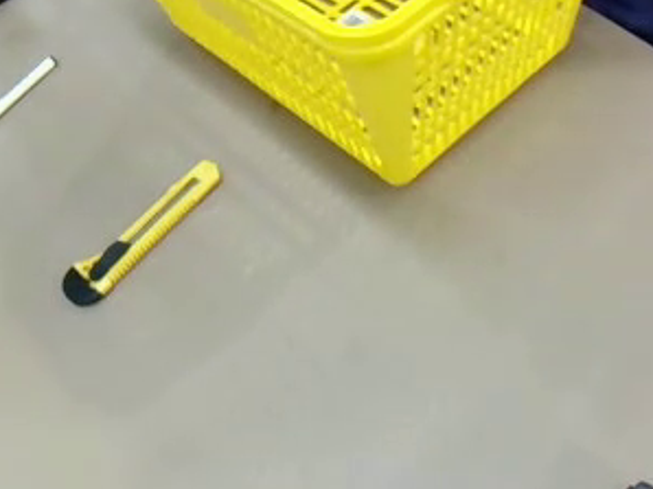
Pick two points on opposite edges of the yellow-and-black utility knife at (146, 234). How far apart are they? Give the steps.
Physical size: about 14.4 cm
Edge pixels: (68, 298), (221, 174)
Size in the image = sqrt((221 - 68)^2 + (298 - 174)^2) = 197 px
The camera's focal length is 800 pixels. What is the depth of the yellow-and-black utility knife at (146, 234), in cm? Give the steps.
Depth = focal length * physical size / size in the image = 800 * 14.4 / 197 = 58.5 cm
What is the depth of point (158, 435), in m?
0.51
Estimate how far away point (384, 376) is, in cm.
49.7
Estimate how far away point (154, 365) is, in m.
0.53
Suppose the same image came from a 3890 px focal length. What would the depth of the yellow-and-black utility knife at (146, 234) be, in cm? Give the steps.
Depth = focal length * physical size / size in the image = 3890 * 14.4 / 197 = 284.3 cm
